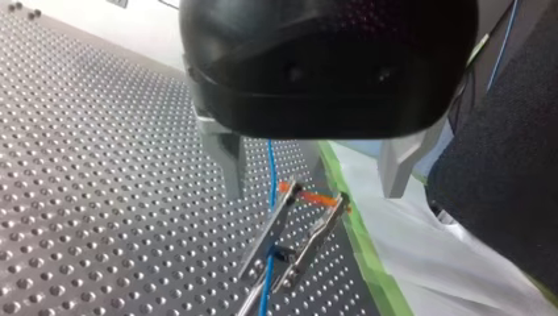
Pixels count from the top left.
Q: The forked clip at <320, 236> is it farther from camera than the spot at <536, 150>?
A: No.
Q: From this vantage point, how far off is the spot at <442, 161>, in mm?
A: 892mm.
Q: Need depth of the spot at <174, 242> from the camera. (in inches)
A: 14.3in.
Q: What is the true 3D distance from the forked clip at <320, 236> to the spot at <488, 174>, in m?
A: 0.711m.
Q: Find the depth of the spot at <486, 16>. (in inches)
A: 45.3in.
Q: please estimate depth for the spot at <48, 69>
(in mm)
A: 535mm.
